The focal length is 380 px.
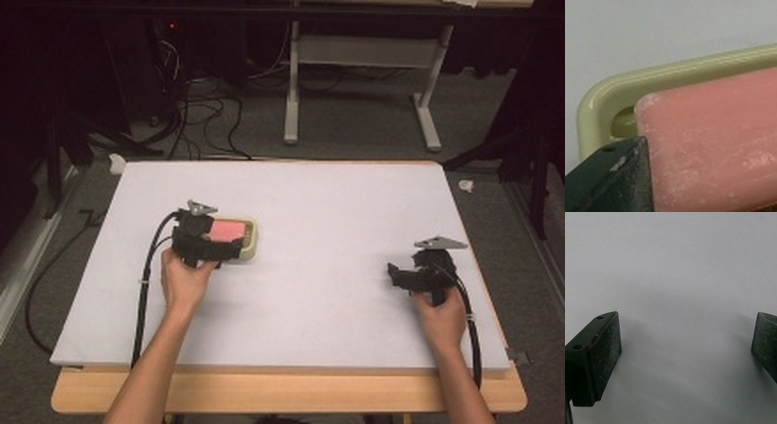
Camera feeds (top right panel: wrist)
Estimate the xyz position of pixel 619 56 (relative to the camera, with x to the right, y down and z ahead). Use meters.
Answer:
(-0.027, -0.027, 0.223)

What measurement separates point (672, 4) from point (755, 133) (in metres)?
0.13

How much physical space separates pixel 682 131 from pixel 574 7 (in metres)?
0.14

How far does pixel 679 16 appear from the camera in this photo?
234 millimetres

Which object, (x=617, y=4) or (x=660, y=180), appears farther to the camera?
(x=617, y=4)

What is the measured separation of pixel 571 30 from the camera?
237 millimetres

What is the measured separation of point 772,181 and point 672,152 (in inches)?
1.44

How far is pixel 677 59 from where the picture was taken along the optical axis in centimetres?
21.6

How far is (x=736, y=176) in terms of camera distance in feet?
0.42

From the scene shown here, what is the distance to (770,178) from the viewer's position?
0.415 feet

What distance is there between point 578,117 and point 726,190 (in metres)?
0.07

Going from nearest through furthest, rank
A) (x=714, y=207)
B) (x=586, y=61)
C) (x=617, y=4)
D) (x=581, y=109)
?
1. (x=714, y=207)
2. (x=581, y=109)
3. (x=586, y=61)
4. (x=617, y=4)

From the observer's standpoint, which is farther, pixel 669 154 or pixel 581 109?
pixel 581 109

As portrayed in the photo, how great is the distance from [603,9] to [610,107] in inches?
3.69

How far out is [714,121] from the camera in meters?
0.14

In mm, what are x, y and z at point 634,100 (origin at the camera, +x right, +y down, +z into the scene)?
(-15, -2, 176)

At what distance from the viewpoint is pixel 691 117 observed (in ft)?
0.46

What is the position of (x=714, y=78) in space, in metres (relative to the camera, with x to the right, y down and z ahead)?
(0.020, -0.013, 0.174)

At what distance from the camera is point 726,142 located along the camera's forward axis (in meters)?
0.13

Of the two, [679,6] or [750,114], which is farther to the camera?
[679,6]

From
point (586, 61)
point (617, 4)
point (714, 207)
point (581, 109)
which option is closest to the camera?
point (714, 207)

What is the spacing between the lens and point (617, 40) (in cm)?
22.9
